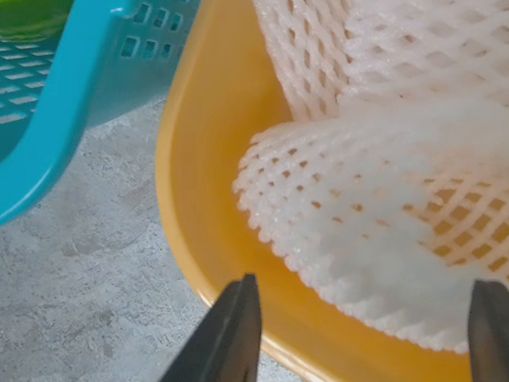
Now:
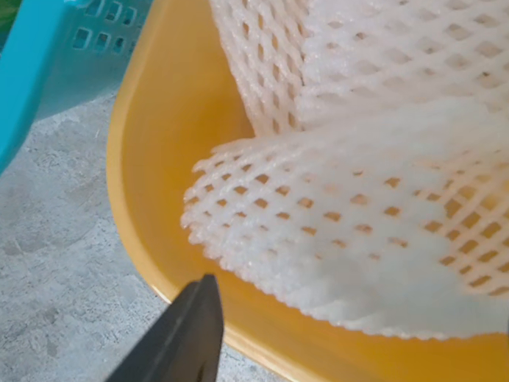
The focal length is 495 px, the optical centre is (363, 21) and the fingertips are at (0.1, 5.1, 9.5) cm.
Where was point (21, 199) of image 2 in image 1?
[77, 202]
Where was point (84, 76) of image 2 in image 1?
[134, 83]
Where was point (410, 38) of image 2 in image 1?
[454, 41]
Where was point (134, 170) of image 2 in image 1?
[182, 173]
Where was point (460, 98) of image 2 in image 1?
[508, 106]
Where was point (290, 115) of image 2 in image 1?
[334, 118]
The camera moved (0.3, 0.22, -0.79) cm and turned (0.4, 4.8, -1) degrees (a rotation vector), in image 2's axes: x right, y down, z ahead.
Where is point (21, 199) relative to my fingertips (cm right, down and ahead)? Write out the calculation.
Match in image 1: (77, 202)
Lens distortion: small
Without the rotation = (77, 202) rotated by (-0.4, -4.8, 1) degrees = (14, 210)
Shift in y = 210 − 199 = 11 px
Pixels from centre = 210 − 21 = 189 px
Depth = (focal length × move down − pixels from centre × move ahead) / shift = (495 × 0.22 − 189 × (-0.79)) / 11 = (108.9 − (-149.31)) / 11 = 258.21 / 11 = 23.5 cm
Right of the camera ≈ -16.2 cm
Down from the camera ≈ 7.8 cm
Offset = (right, down, depth) − fingertips = (-16.2, 7.8, 23.5) − (0.1, 5.1, 9.5) = (-16.3, 2.7, 14.0) cm
If I closed now, would that point be between the fingertips? no
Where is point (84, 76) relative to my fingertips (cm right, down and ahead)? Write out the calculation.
Match in image 1: (134, 83)
Lens distortion: small
Without the rotation = (134, 83) rotated by (-0.4, -4.8, 1) degrees = (80, 85)
Shift in y = 85 − 76 = 9 px, too small to triangulate
Estimated depth ≈ 16.4 cm
Right of the camera = (x − centre x) × depth / focal length = (84 − 363) × 16.4 / 495 = -9.2 cm
Down from the camera = (y − centre y) × depth / focal length = (76 − 21) × 16.4 / 495 = 1.8 cm
Offset = (right, down, depth) − fingertips = (-9.2, 1.8, 16.4) − (0.1, 5.1, 9.5) = (-9.3, -3.3, 6.9) cm
If I closed now, would that point be between the fingertips? no
